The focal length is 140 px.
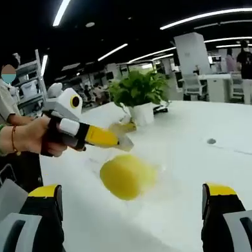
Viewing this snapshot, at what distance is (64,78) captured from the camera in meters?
5.281

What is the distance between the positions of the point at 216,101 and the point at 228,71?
2.179 metres

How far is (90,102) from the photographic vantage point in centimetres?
560.2

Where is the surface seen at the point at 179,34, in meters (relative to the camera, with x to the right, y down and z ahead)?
(2.150, -3.780, 4.352)

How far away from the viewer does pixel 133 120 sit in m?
0.812

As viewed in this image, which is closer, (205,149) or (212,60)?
(205,149)

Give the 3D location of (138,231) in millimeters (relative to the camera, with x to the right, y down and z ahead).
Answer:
(24, 232, 234)

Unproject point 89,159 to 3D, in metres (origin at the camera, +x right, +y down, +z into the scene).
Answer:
(-0.170, 0.154, 0.598)

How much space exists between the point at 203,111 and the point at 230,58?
174.53 inches

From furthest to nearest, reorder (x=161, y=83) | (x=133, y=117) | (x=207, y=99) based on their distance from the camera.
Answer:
1. (x=207, y=99)
2. (x=133, y=117)
3. (x=161, y=83)

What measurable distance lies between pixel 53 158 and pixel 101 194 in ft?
1.514

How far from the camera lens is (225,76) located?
2383 mm

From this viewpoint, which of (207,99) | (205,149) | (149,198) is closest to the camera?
(149,198)

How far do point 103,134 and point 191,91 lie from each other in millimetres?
3523

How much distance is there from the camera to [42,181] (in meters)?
0.492

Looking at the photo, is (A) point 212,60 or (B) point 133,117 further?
(A) point 212,60

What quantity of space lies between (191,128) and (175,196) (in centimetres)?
41.3

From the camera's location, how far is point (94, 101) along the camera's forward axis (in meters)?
5.571

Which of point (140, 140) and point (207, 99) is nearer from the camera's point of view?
point (140, 140)

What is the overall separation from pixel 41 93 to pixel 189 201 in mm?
2365

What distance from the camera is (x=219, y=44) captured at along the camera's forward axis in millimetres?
4013

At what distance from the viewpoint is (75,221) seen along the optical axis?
0.282 metres

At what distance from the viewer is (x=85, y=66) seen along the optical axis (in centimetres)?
520.9
